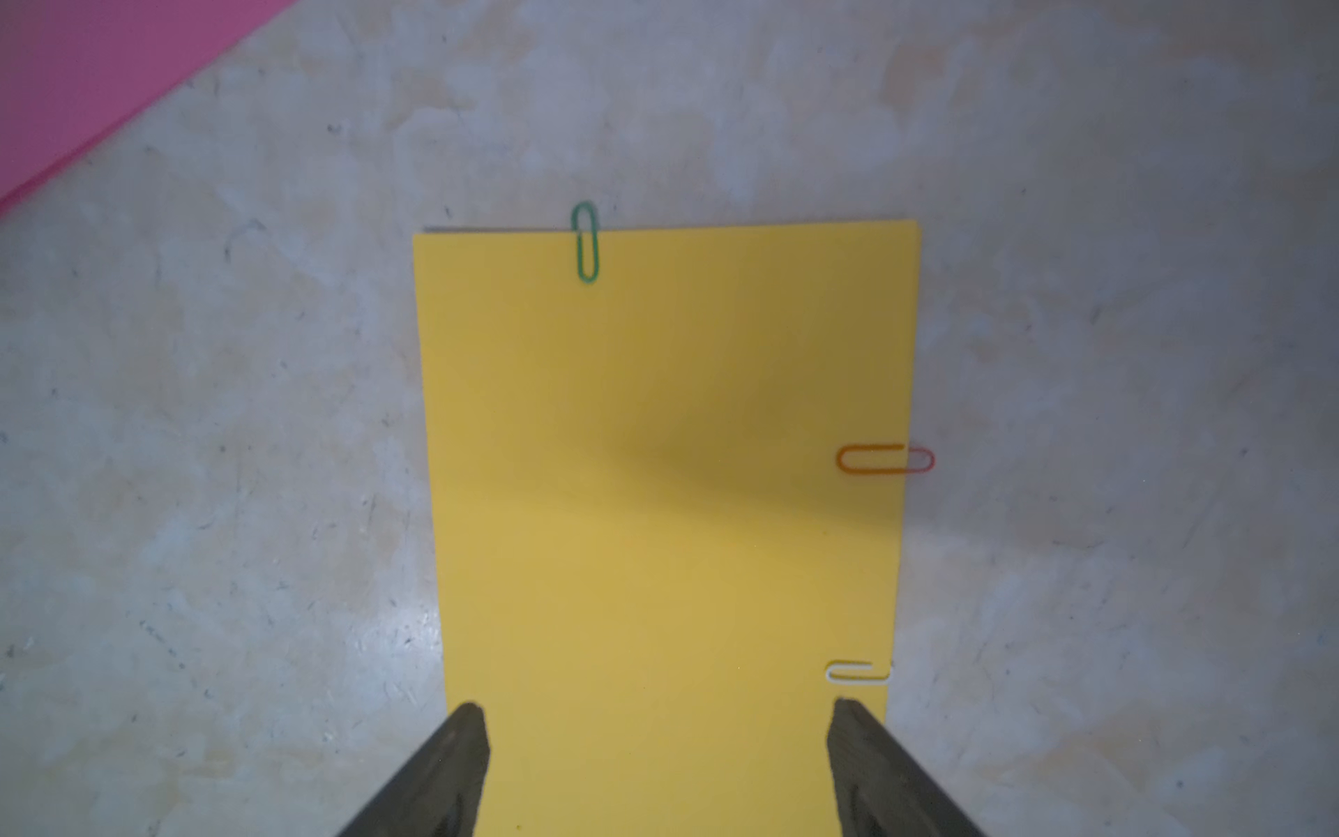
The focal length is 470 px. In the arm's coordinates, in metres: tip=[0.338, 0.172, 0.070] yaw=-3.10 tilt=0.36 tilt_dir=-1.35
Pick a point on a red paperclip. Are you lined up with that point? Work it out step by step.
Red paperclip: pixel (853, 448)
Spot straight below the gripper: (676, 594)
Offset right in the picture ≈ 0.054 m
Offset up in the picture ≈ 0.045 m
Picture right, in the arm's axes = (cos(yaw), sin(yaw)) = (cos(-3.10), sin(-3.10)) = (-0.999, -0.042)
Picture up, in the arm's axes = (-sin(yaw), cos(yaw)) = (0.042, -0.999)
Move = offset right × picture right + offset up × picture up = 0.054 × (-0.999, -0.042) + 0.045 × (0.042, -0.999) = (-0.052, -0.047) m
Goal = tip + move = (0.338, 0.172) + (-0.052, -0.047) = (0.286, 0.125) m
Distance to move = √((-0.052)² + (-0.047)²) = 0.070 m
Lined up (within 0.02 m)? 0.070 ≥ 0.02, so no
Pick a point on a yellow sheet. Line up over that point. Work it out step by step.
Yellow sheet: pixel (667, 556)
Spot straight below the gripper: (676, 594)
Offset right in the picture ≈ -0.002 m
Offset up in the picture ≈ 0.012 m
Picture right, in the arm's axes = (cos(yaw), sin(yaw)) = (cos(-3.10), sin(-3.10)) = (-0.999, -0.042)
Picture up, in the arm's axes = (-sin(yaw), cos(yaw)) = (0.042, -0.999)
Move = offset right × picture right + offset up × picture up = -0.002 × (-0.999, -0.042) + 0.012 × (0.042, -0.999) = (0.003, -0.012) m
Goal = tip + move = (0.338, 0.172) + (0.003, -0.012) = (0.341, 0.160) m
Distance to move = √(0.003² + (-0.012)²) = 0.012 m
Lined up already (within 0.02 m)? 0.012 < 0.02, so yes
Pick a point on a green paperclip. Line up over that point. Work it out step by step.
Green paperclip: pixel (583, 204)
Spot straight below the gripper: (676, 594)
Offset right in the picture ≈ -0.027 m
Offset up in the picture ≈ 0.111 m
Picture right, in the arm's axes = (cos(yaw), sin(yaw)) = (cos(-3.10), sin(-3.10)) = (-0.999, -0.042)
Picture up, in the arm's axes = (-sin(yaw), cos(yaw)) = (0.042, -0.999)
Move = offset right × picture right + offset up × picture up = -0.027 × (-0.999, -0.042) + 0.111 × (0.042, -0.999) = (0.032, -0.110) m
Goal = tip + move = (0.338, 0.172) + (0.032, -0.110) = (0.370, 0.062) m
Distance to move = √(0.032² + (-0.110)²) = 0.115 m
Lined up already (within 0.02 m)? 0.115 ≥ 0.02, so no
